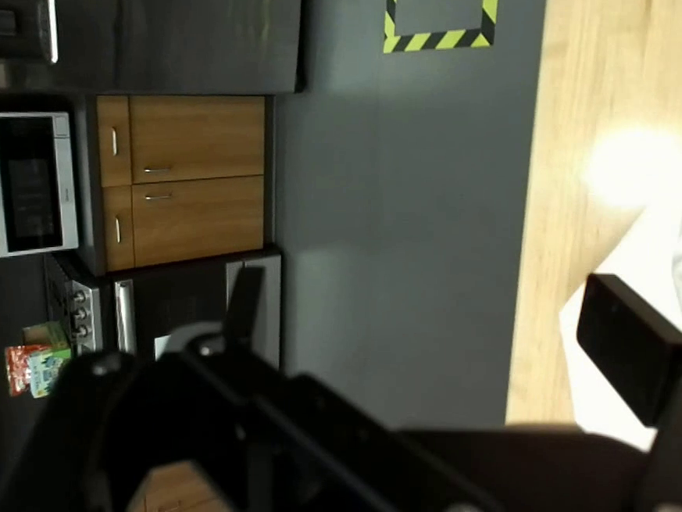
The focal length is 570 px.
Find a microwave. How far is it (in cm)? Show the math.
Location: (24, 137)
Endpoints: (23, 112), (39, 252)
Size in the image = √((39 - 23)² + (252 - 112)²) = 141 px
Physical size ≈ 55.1 cm
Distance from the camera = focal length × physical size / size in the image = 570 × 55.1 / 141 = 222.7 cm
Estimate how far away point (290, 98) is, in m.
2.520
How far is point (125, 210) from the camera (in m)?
2.267
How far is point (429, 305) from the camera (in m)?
1.912
